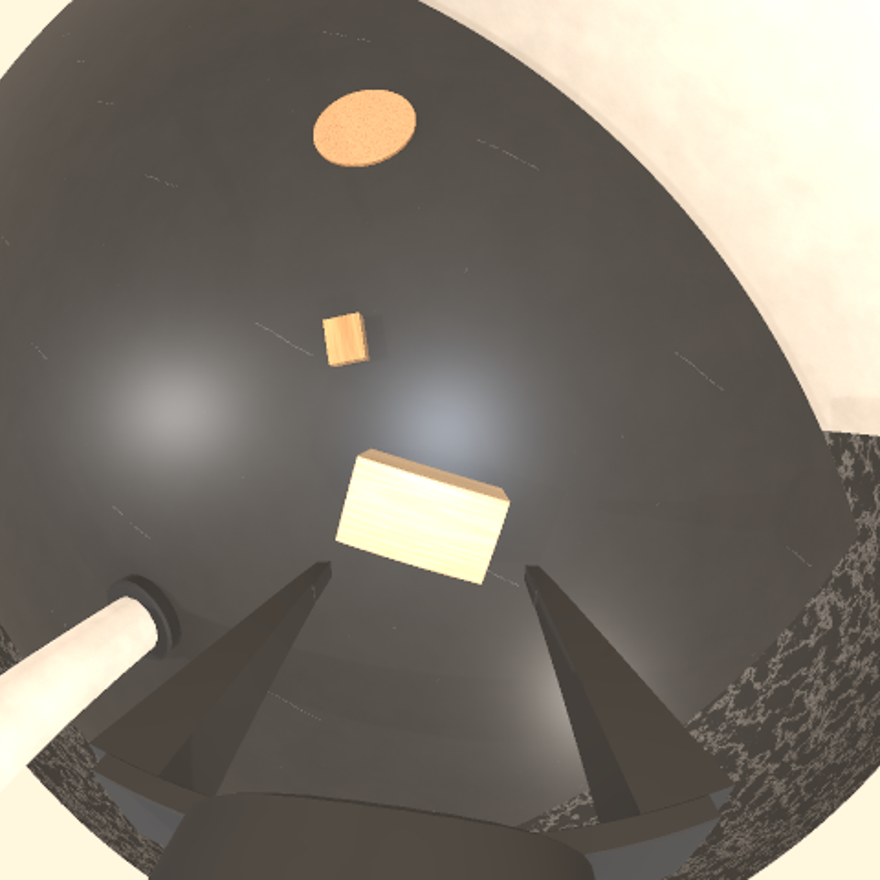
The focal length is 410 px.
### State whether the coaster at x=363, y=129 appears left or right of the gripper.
left

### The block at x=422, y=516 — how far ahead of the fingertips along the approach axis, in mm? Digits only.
101

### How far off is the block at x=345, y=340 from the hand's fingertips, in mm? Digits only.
184

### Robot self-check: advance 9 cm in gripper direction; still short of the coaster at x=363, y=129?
Yes.

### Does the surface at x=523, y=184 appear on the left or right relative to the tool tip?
right

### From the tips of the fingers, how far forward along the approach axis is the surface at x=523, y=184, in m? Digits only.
0.159

